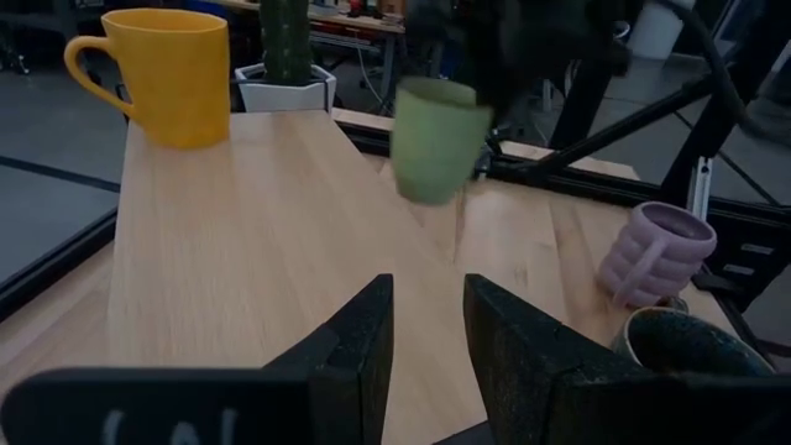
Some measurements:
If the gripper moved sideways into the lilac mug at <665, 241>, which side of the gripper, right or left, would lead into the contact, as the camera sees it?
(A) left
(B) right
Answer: B
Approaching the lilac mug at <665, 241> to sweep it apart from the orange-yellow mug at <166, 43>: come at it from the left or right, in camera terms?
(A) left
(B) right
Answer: A
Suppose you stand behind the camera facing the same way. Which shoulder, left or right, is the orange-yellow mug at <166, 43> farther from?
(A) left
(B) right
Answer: B
